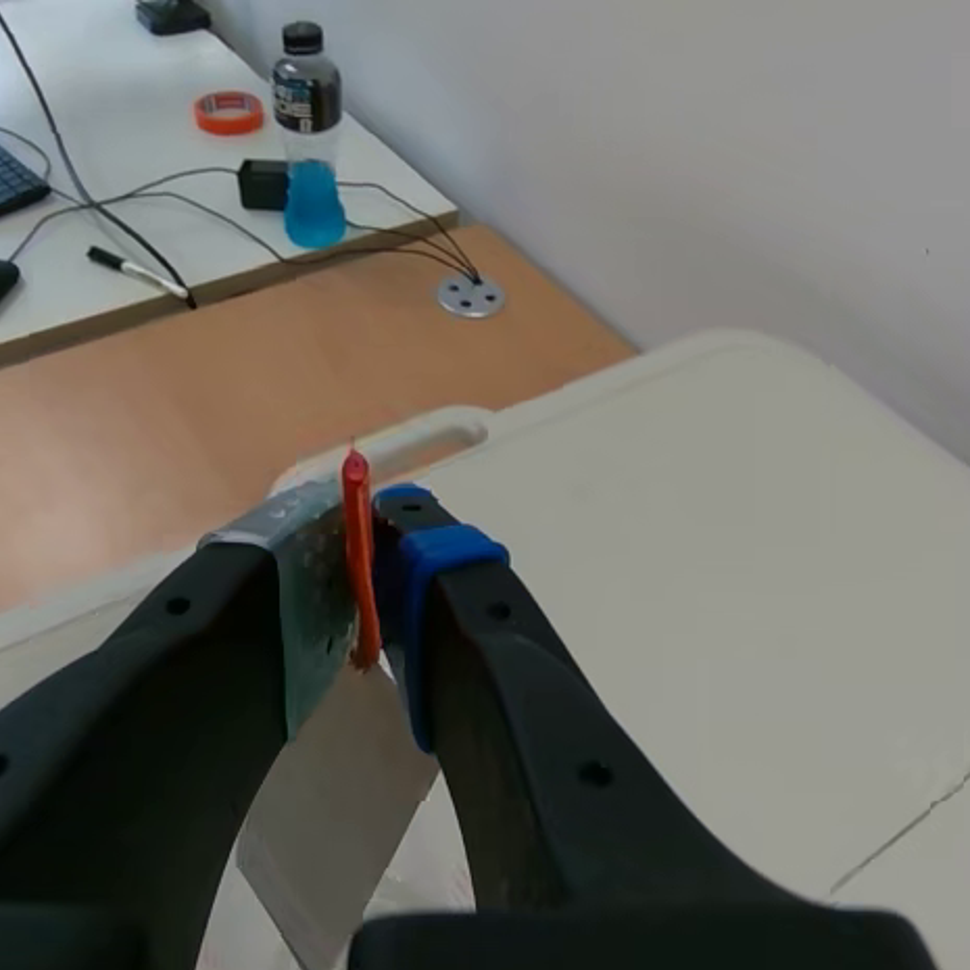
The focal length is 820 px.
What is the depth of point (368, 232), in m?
0.93
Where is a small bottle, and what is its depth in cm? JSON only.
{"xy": [307, 82], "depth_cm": 77.3}
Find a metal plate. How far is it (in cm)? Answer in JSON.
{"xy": [468, 301], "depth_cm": 87.6}
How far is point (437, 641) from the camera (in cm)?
9.9
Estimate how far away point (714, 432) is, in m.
0.46
